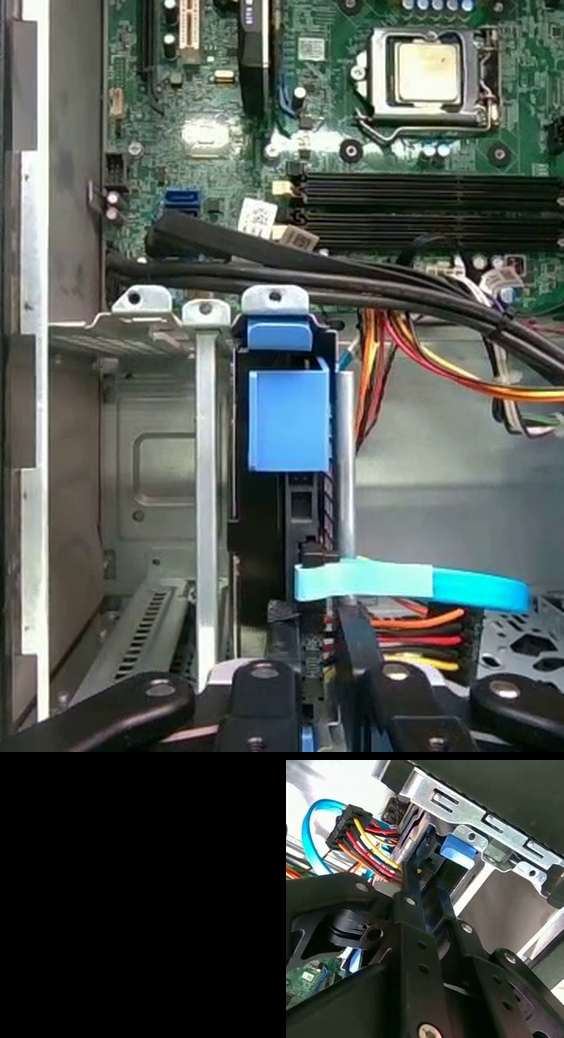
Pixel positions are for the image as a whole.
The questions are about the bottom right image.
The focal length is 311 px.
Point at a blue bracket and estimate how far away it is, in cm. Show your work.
Pixel: (454, 850)
Opposite edges: (442, 843), (473, 859)
Apparent span = √((473 − 442)² + (859 − 843)²) = 35 px
Actual span ≈ 1.6 cm
Distance = focal length × actual span ÷ apparent span = 311 × 1.6 ÷ 35 = 14.2 cm
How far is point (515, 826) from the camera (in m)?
0.124
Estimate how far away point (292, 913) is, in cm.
8.5
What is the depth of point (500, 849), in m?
0.145
